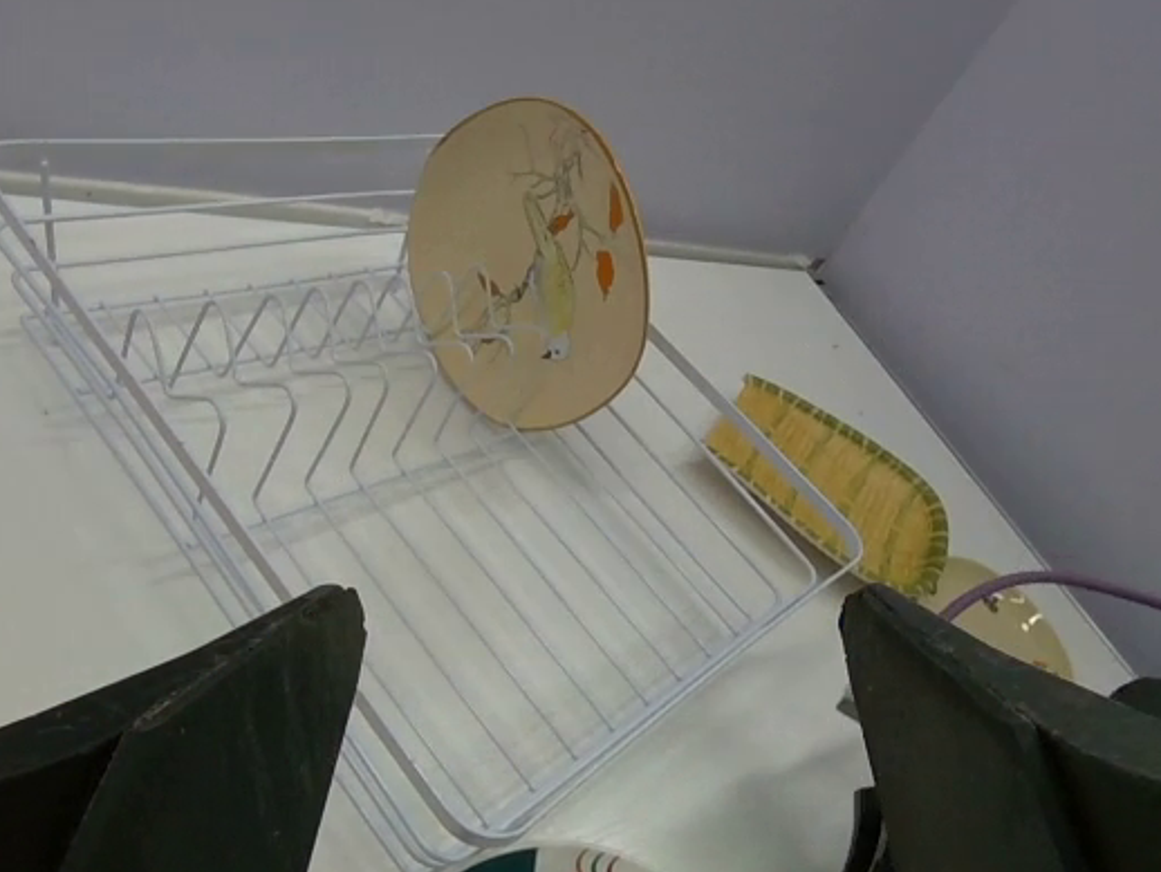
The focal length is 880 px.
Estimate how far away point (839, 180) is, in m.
0.953
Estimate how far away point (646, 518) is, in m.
0.611
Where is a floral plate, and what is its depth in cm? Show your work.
Pixel: (530, 263)
Edges: (495, 104), (560, 428)
Size in the image = √((560 − 495)² + (428 − 104)²) = 330 px
Physical size ≈ 19.2 cm
Distance from the camera = focal length × physical size ÷ size in the image = 880 × 19.2 ÷ 330 = 51.2 cm
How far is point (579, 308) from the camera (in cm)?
51.3
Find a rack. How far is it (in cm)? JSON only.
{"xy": [518, 599], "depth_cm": 51.6}
